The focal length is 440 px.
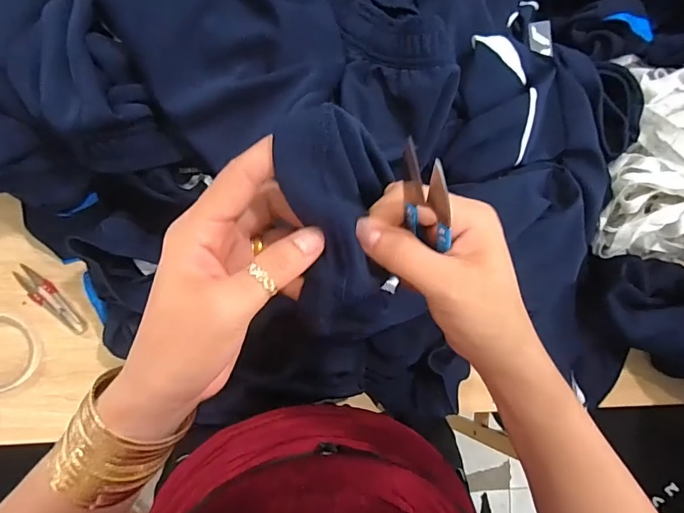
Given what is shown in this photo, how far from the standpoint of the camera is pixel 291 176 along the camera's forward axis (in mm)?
199

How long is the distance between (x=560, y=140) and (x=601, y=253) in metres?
0.162

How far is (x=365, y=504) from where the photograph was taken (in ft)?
0.918

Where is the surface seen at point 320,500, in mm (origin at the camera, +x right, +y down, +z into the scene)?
(-13, 155, 281)

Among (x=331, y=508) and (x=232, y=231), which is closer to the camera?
(x=232, y=231)

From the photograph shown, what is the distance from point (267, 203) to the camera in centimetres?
22.4

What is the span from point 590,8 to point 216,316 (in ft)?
1.738

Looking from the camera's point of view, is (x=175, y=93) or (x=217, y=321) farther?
(x=175, y=93)

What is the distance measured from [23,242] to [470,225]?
533 mm

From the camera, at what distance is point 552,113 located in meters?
0.464

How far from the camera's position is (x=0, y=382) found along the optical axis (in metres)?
0.522

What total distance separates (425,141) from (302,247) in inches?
9.05

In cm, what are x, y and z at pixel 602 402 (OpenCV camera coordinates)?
(34.7, 19.5, 56.9)

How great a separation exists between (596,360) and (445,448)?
0.227 meters

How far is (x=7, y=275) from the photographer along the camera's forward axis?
20.79 inches

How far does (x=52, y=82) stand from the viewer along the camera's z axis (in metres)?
0.357

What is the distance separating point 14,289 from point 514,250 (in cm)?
56.2

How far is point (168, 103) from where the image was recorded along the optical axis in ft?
1.187

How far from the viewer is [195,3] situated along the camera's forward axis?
35.3 centimetres

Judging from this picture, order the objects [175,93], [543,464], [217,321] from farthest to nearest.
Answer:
[175,93]
[543,464]
[217,321]

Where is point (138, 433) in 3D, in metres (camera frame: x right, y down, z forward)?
(-0.096, 0.083, 0.212)

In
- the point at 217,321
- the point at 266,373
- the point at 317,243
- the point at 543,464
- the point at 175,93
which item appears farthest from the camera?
the point at 266,373

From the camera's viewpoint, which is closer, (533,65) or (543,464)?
(543,464)
